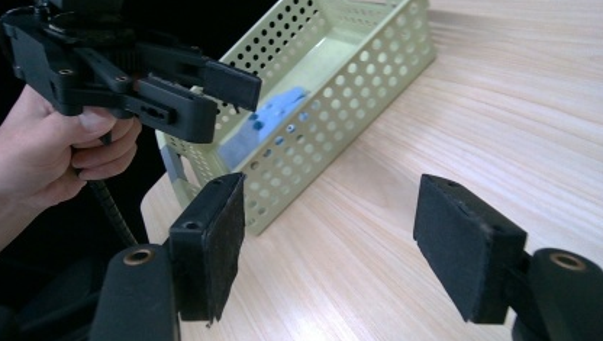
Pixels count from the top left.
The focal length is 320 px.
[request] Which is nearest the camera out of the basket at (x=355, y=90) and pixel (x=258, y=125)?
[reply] basket at (x=355, y=90)
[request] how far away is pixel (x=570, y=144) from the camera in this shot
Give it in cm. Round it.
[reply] 21
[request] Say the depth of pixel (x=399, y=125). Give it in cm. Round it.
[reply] 31
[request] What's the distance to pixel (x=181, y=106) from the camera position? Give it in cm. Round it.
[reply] 15
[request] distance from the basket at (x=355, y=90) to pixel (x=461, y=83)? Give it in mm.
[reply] 99
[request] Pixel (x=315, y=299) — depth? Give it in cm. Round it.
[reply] 26
